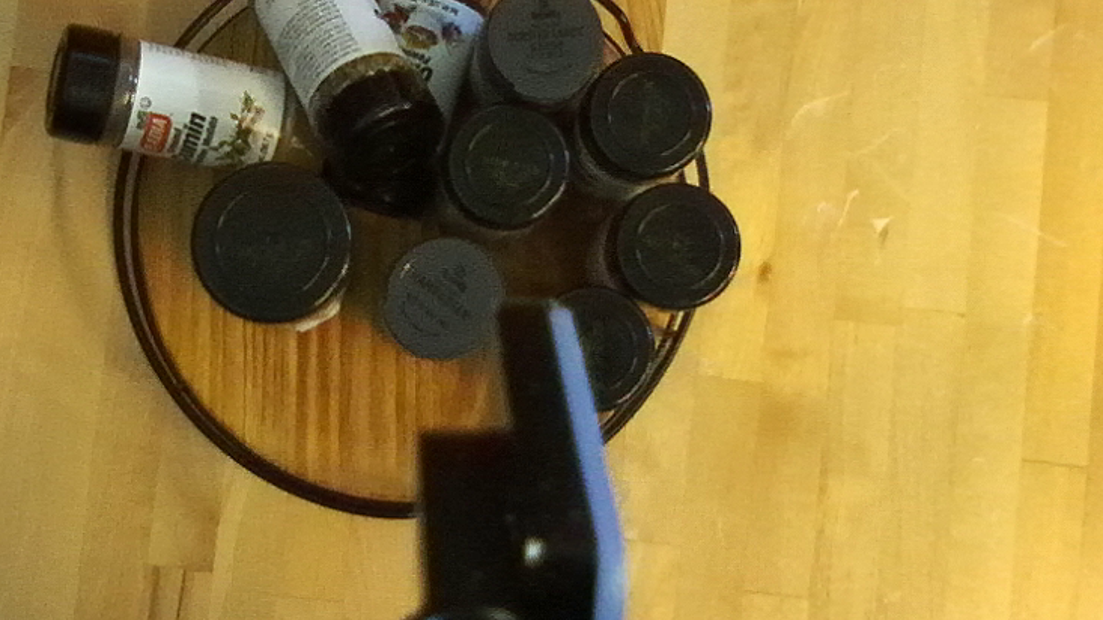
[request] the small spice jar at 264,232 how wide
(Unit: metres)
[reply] 0.054
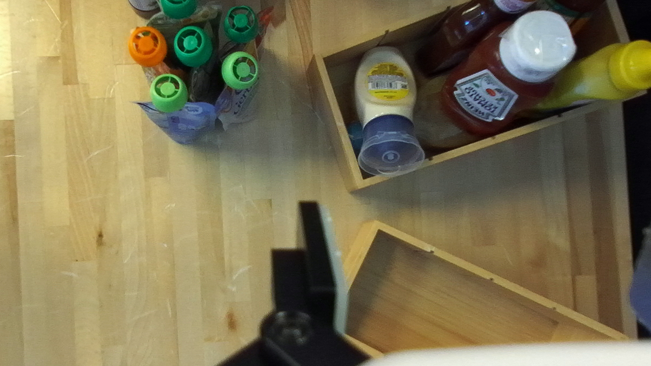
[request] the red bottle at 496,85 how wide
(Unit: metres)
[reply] 0.070
